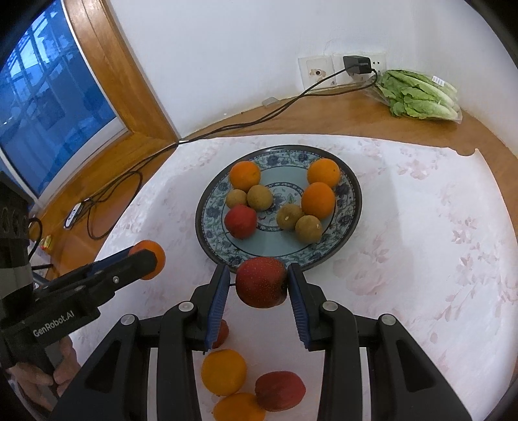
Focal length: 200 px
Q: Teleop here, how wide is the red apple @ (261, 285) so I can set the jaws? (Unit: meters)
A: Around 0.029 meters, I'd say.
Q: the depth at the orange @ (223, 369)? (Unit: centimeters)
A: Somewhere near 10.8 centimeters.
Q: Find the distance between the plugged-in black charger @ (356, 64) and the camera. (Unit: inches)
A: 11.8 inches, roughly.
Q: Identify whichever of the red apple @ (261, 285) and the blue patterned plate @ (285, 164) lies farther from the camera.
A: the blue patterned plate
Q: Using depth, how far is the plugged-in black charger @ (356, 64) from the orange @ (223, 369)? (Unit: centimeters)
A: It comes to 53.3 centimeters.
